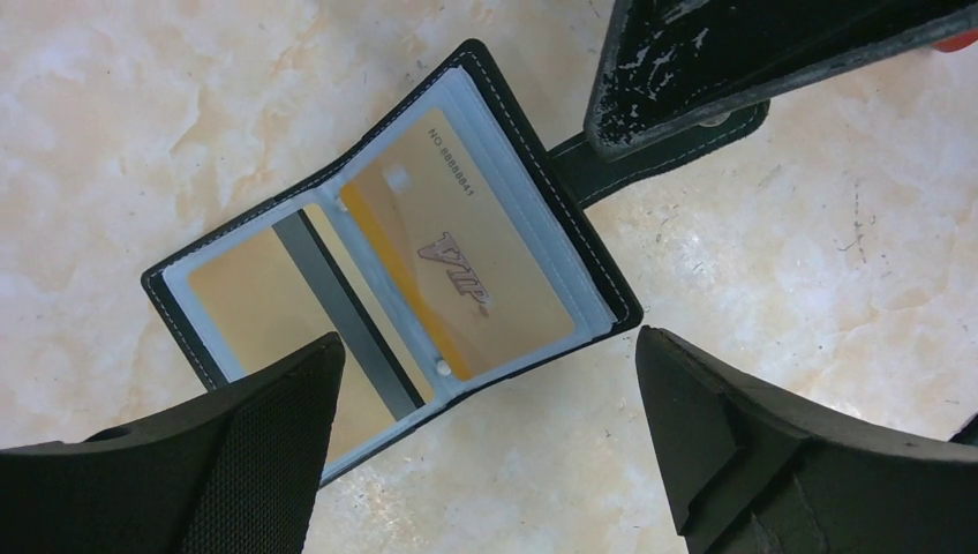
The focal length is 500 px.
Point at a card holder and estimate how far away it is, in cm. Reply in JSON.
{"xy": [525, 173], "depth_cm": 14.8}
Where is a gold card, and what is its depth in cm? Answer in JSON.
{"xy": [461, 254], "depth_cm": 16.4}
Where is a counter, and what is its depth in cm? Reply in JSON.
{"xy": [173, 92], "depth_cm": 18.6}
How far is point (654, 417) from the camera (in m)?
0.137
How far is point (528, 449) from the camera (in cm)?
19.9
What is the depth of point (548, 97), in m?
0.195
